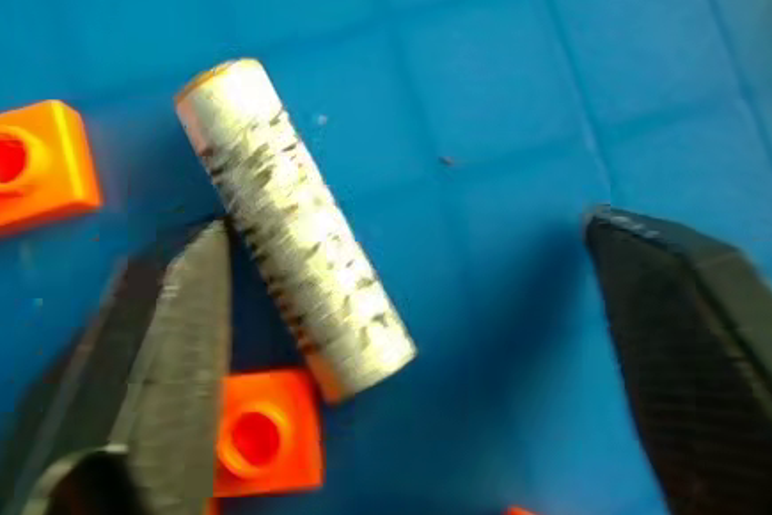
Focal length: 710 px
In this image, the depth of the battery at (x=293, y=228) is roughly 3.7 inches.
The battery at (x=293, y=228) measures 0.5 inches across.
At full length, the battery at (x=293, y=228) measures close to 1.9 inches.
